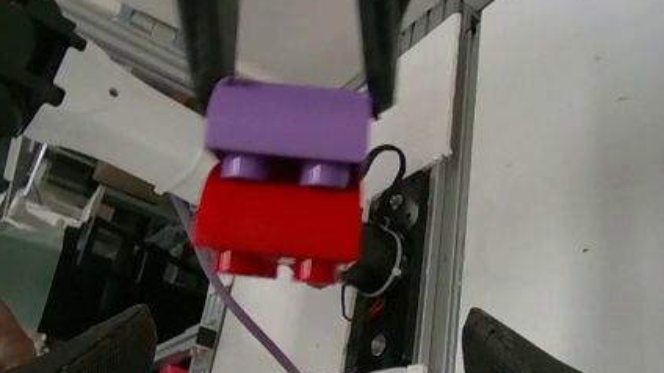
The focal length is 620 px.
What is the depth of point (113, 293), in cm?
217.9
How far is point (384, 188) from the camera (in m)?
0.67
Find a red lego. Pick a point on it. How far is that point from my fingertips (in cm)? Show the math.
Where the fingertips would meet: at (307, 317), depth ≈ 14.9 cm
Red lego: at (259, 224), depth ≈ 11.6 cm
Forward = object depth - fingertip depth = 11.6 - 14.9 = -3.3 cm
Right of the fingertips ≈ -0.8 cm
Down from the fingertips ≈ -2.1 cm
Total distance = sqrt(forward^2 + right^2 + down^2) = sqrt((-3.3)^2 + (-0.8)^2 + (-2.1)^2) = 4.0 cm
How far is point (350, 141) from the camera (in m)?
0.12
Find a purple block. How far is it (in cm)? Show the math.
Position in the image: (307, 123)
Opposite edges: (206, 114), (369, 129)
Apparent size = sqrt((369 - 206)^2 + (129 - 114)^2) = 164 px
Physical size ≈ 3.1 cm
Depth = focal length * physical size / apparent size = 620 * 3.1 / 164 = 11.7 cm
